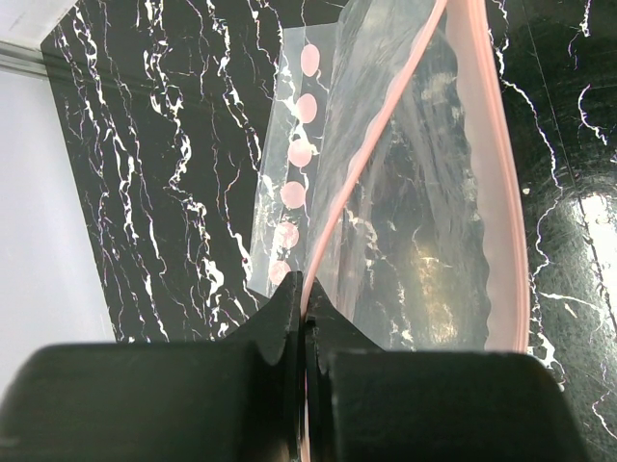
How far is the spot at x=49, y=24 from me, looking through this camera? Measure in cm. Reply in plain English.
The estimated depth of the spot at x=49, y=24 from the camera is 54.3 cm.

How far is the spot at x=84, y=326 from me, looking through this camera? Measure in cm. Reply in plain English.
The estimated depth of the spot at x=84, y=326 from the camera is 56.7 cm.

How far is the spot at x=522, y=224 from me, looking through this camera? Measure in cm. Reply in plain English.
The estimated depth of the spot at x=522, y=224 from the camera is 26.8 cm.

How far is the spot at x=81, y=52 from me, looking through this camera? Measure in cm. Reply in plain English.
The estimated depth of the spot at x=81, y=52 from the camera is 51.9 cm.

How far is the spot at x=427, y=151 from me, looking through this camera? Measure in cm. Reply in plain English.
The estimated depth of the spot at x=427, y=151 from the camera is 28.8 cm.

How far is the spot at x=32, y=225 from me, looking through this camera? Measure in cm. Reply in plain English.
The estimated depth of the spot at x=32, y=225 from the camera is 54.4 cm.

